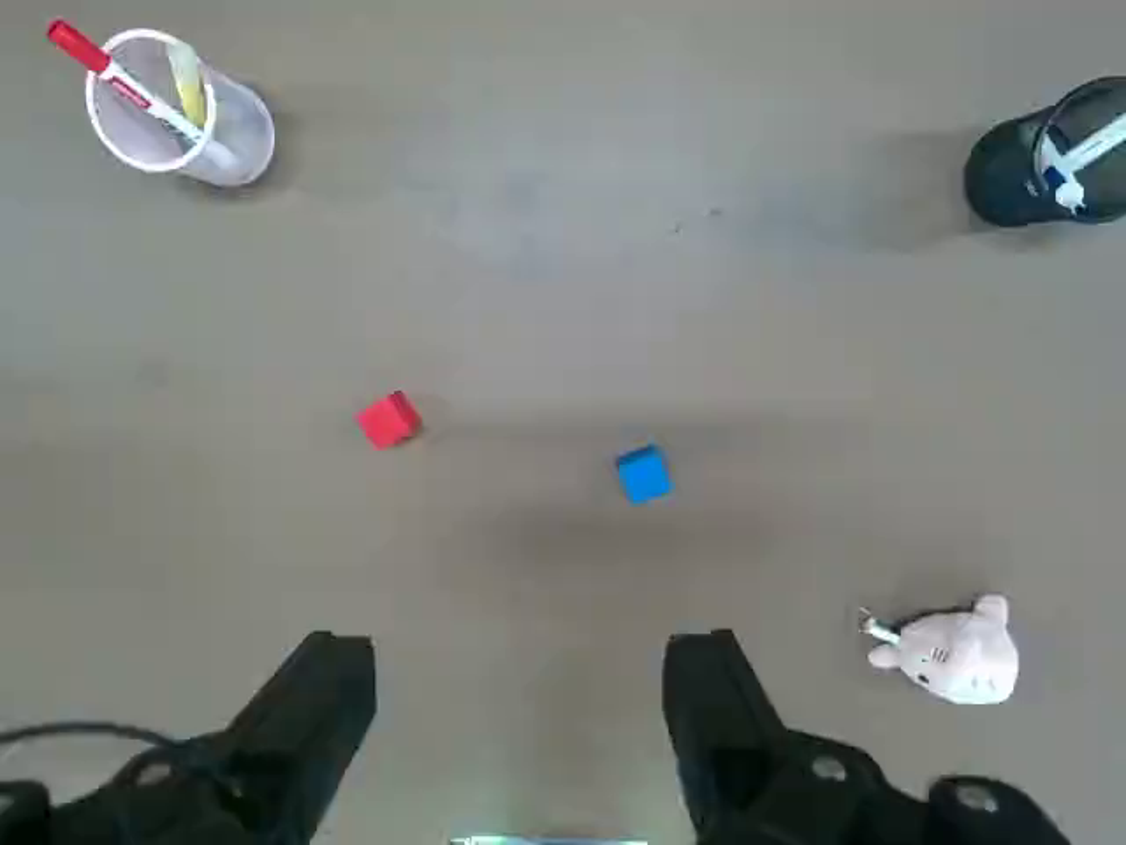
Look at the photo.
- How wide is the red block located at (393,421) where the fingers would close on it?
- 4.3 cm
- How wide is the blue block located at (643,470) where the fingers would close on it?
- 3.9 cm
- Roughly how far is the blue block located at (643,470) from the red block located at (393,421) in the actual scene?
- 20.9 cm
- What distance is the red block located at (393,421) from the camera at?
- 56.1 cm
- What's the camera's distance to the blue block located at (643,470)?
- 56.0 cm
